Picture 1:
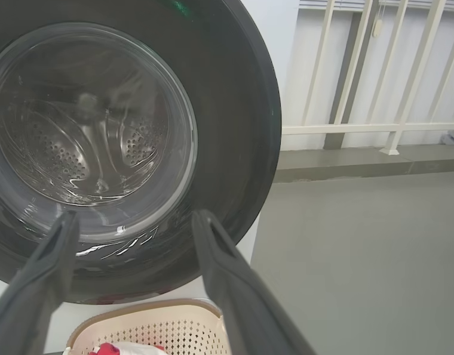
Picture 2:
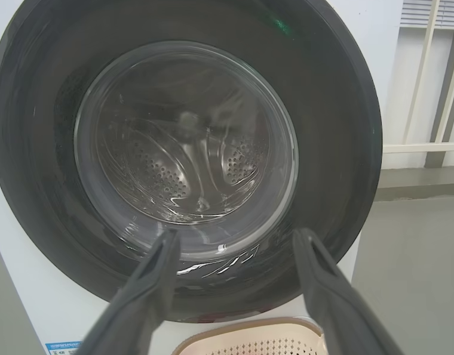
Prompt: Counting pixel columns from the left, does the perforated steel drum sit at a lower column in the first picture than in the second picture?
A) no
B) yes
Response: B

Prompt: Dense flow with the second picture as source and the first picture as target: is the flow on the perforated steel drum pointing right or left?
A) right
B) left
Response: B

